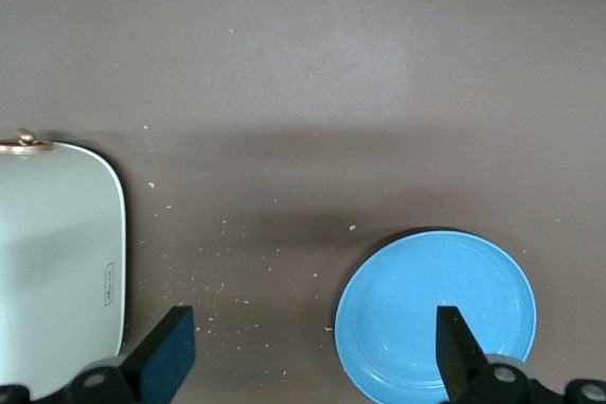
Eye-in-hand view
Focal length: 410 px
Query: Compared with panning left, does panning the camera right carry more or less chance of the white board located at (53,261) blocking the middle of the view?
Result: less
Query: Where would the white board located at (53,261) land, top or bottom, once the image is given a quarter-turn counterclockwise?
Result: bottom
